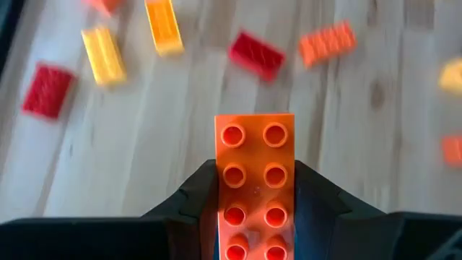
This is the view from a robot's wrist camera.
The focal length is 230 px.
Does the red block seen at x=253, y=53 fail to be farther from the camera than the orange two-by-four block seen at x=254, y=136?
No.
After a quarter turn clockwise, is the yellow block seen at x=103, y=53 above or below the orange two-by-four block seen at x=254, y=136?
Above.
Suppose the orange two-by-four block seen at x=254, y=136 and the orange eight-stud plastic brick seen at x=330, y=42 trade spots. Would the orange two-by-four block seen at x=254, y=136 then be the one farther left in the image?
No.
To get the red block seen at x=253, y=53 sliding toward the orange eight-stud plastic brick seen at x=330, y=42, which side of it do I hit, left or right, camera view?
Left.
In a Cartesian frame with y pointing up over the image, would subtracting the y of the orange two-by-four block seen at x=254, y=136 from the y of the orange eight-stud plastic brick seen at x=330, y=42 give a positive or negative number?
Positive.
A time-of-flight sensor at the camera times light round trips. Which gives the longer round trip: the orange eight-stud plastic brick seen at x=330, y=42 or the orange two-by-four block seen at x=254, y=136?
The orange eight-stud plastic brick.
